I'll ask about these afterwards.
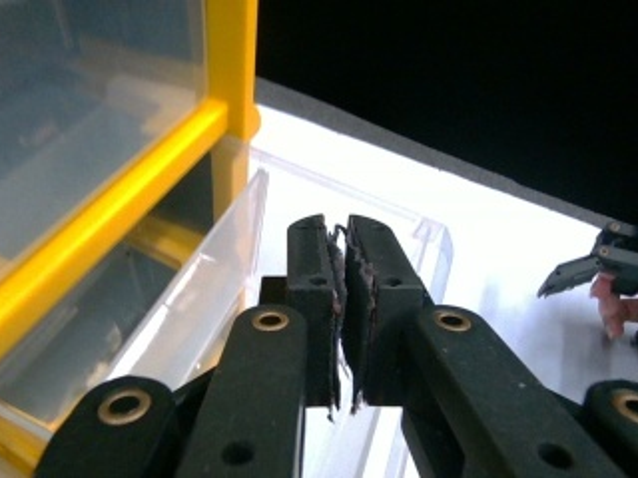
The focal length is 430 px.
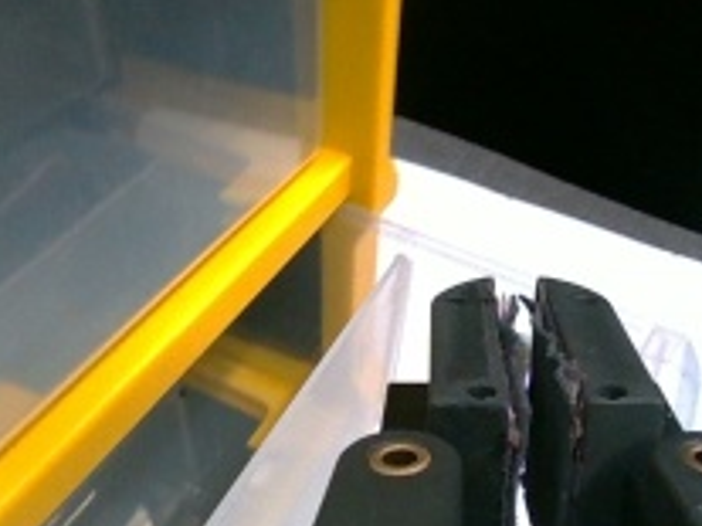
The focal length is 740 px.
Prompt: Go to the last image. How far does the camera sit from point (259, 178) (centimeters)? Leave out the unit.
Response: 16.4

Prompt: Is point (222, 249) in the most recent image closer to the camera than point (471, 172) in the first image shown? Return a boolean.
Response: true

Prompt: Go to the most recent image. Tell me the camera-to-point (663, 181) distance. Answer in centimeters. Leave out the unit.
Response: 137.2

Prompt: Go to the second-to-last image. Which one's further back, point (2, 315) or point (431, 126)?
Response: point (431, 126)

